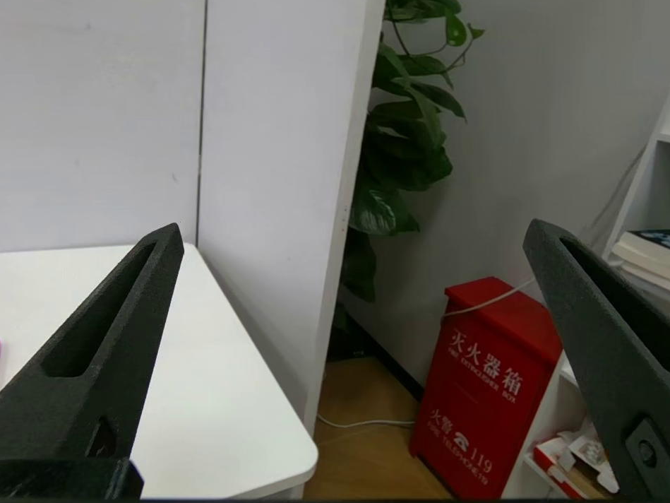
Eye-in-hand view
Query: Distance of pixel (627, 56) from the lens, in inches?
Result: 38.4 in.
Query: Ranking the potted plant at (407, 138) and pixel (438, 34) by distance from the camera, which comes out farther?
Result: Pixel (438, 34).
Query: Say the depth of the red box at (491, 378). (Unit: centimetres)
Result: 114.7 cm.
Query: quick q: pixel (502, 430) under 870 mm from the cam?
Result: No.
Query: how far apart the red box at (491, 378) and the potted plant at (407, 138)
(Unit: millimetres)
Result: 620 mm.
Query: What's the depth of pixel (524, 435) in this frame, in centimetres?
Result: 107.9 cm.
